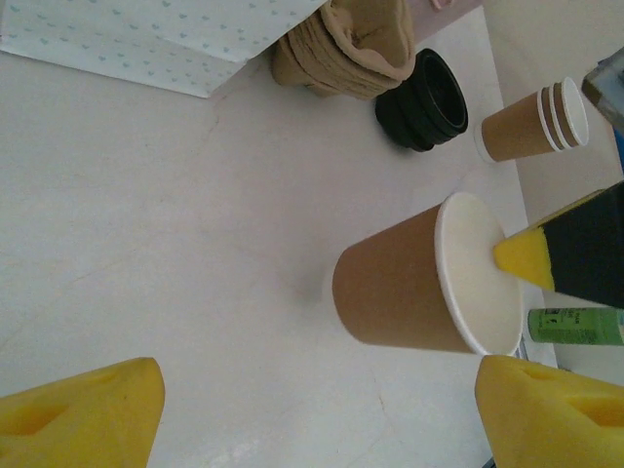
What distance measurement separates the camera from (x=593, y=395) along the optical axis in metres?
0.07

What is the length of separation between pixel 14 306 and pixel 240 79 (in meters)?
0.20

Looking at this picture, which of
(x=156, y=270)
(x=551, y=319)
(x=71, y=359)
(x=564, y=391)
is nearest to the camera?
(x=564, y=391)

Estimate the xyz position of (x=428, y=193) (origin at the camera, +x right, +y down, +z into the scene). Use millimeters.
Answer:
(130, -45, 430)

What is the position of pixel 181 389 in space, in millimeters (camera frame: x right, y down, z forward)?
(-74, 89, 217)

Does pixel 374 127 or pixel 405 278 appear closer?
pixel 405 278

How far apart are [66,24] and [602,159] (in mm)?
720

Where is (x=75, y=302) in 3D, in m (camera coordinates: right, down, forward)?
(-0.118, 0.035, 0.190)

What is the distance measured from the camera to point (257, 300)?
260mm

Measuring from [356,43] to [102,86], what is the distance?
197mm

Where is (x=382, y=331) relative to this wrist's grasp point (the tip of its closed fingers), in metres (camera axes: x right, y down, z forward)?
(0.038, 0.020, 0.121)

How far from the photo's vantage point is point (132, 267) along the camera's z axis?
0.21 meters

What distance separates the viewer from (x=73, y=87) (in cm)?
20.6

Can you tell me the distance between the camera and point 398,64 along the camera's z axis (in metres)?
0.29

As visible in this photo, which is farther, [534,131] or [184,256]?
[534,131]

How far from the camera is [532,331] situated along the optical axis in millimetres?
552

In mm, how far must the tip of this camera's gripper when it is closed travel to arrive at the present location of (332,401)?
216

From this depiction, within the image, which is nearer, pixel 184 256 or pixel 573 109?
pixel 184 256

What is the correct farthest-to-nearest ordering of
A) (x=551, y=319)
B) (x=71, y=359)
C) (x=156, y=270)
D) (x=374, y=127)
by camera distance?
(x=551, y=319)
(x=374, y=127)
(x=156, y=270)
(x=71, y=359)

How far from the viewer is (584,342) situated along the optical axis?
0.51m

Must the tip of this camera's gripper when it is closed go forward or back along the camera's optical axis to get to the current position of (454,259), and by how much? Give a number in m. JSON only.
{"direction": "forward", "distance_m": 0.090}

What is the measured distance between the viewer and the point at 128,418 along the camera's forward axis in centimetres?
7.9

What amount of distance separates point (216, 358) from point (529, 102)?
1.583 ft

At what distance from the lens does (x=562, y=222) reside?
0.19m

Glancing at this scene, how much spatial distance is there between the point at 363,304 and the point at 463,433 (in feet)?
0.91

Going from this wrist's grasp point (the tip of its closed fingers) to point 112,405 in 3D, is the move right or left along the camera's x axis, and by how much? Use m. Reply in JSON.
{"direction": "left", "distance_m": 0.040}

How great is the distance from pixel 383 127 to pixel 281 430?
0.948ft
